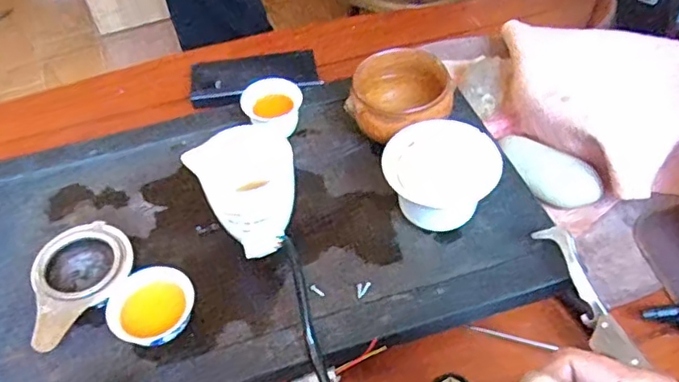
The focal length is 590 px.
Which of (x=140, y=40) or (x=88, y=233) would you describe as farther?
(x=140, y=40)

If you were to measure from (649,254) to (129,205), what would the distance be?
47.0 cm

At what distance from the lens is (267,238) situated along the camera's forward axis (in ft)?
1.590

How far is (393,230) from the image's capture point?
1.688 ft

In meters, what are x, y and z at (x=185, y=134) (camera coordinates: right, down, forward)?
(-0.158, -0.058, 0.604)

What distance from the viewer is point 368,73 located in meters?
0.559

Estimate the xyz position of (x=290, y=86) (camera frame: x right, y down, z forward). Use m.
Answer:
(-0.047, -0.099, 0.565)

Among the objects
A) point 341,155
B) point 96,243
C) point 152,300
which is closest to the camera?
point 152,300

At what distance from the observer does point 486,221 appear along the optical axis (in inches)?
19.99

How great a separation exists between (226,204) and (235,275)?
0.063m

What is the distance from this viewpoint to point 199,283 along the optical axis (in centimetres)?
48.7

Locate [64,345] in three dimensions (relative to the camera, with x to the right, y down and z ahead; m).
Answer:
(-0.218, 0.122, 0.463)

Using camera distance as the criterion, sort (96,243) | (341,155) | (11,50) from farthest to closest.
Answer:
(11,50), (341,155), (96,243)

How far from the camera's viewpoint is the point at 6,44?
1.570 meters

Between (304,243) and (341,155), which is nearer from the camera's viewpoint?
(304,243)

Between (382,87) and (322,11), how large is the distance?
3.671ft

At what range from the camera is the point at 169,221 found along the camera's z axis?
1.751 feet

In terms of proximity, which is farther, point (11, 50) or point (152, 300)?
point (11, 50)

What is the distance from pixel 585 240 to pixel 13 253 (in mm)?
507

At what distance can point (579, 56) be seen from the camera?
1.950 ft

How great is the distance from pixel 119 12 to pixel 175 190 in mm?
1172

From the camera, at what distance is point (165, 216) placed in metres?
0.537

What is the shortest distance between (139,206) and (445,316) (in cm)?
29.5
